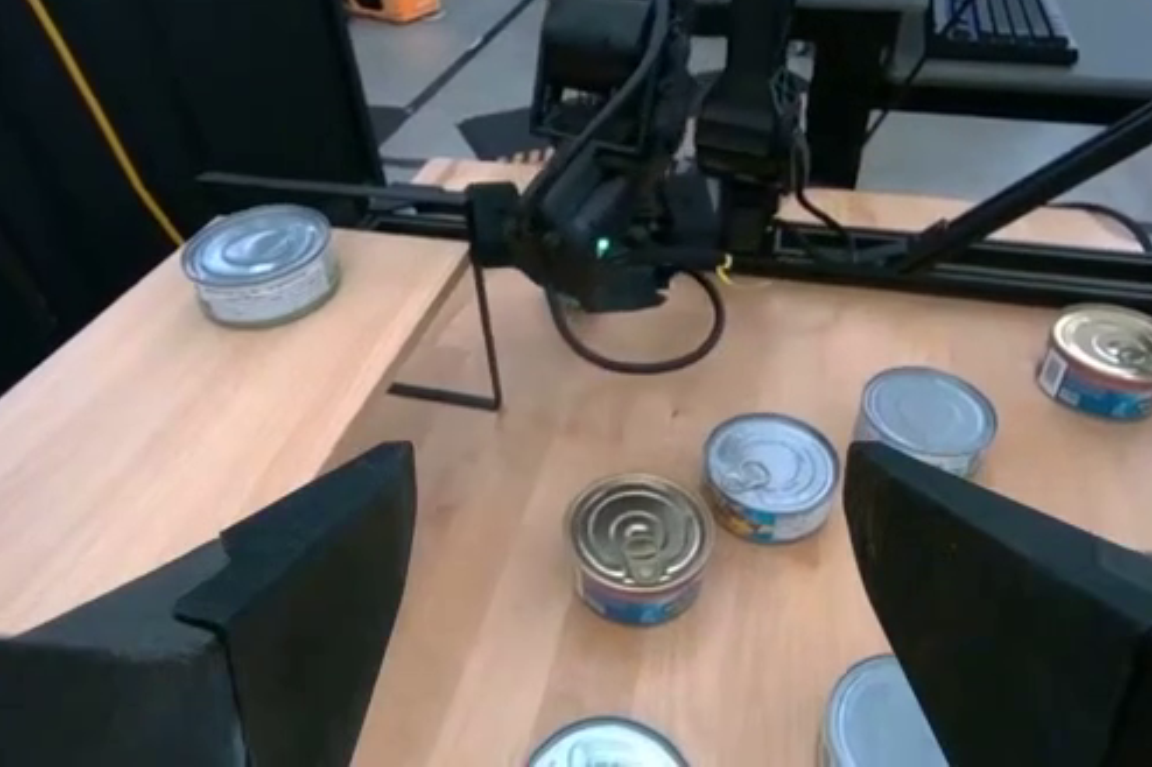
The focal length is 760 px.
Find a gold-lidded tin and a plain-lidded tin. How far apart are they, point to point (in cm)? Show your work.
Gold-lidded tin: at (637, 523), depth ≈ 44.3 cm
Plain-lidded tin: at (260, 262), depth ≈ 41.4 cm
Offset across the image ≈ 25.8 cm
Depth offset = 44.3 - 41.4 = 2.9 cm
Distance = √(offset across the image² + depth offset²) = √(25.8² + 2.9²) = 26.0 cm
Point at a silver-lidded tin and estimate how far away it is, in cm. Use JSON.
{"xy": [924, 413], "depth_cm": 51.6}
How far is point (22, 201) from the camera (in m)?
1.62
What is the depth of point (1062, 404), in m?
0.55
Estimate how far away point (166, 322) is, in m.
0.44
